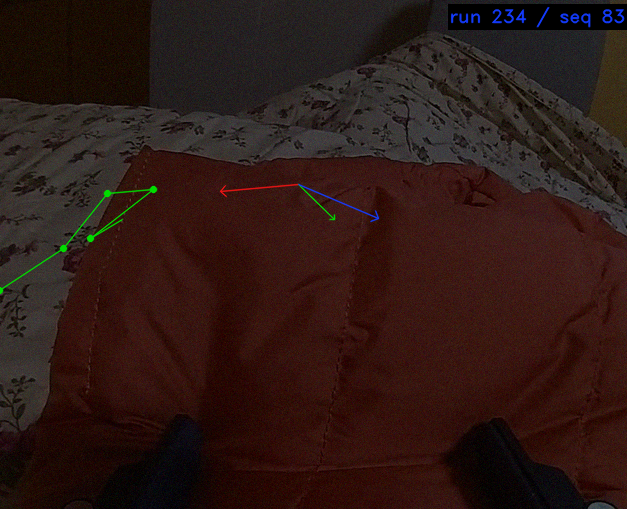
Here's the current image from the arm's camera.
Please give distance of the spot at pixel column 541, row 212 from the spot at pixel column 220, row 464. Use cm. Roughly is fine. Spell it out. seventeen centimetres
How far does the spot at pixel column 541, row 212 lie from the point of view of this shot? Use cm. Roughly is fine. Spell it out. eighteen centimetres
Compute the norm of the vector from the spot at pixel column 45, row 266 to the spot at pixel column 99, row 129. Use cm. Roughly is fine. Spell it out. nineteen centimetres
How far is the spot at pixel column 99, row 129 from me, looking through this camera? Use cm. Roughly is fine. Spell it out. thirty-three centimetres
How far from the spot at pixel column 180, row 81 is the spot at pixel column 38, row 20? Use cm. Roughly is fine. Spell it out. sixty-three centimetres
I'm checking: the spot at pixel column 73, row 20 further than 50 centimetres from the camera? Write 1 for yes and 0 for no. 1
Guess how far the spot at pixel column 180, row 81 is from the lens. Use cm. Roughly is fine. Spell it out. one hundred forty-four centimetres
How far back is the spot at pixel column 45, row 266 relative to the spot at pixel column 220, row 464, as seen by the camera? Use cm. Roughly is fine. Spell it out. ten centimetres
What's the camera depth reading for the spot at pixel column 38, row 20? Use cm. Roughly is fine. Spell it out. eighty-six centimetres
